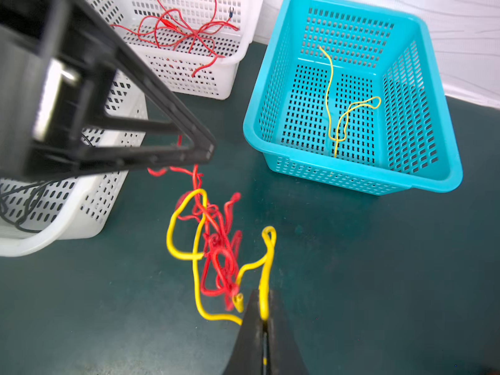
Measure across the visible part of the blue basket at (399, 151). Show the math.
Real size ≈ 26.0 cm
Edge pixels: (258, 74), (449, 117)
Size in pixels = √((449 - 258)² + (117 - 74)²) = 196 px
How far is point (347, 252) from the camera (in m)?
0.299
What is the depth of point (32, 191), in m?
0.301
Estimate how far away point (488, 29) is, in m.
0.375
